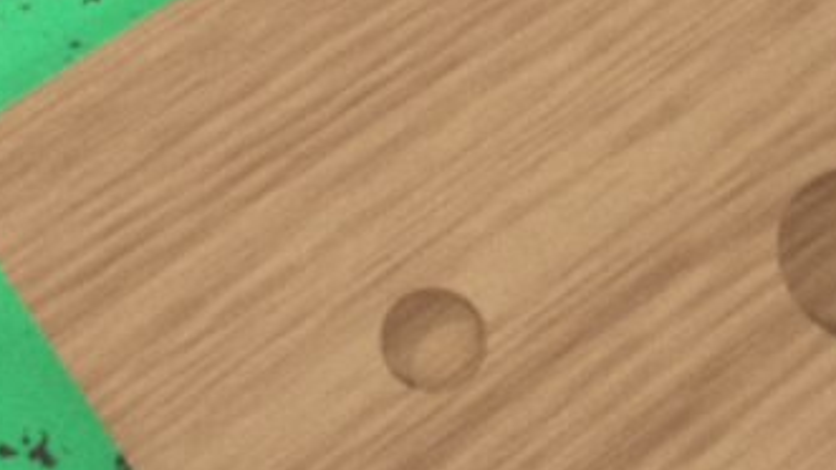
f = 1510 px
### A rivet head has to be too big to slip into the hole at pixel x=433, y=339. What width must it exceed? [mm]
21

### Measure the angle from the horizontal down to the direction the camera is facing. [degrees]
72

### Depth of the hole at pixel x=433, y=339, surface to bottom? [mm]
6

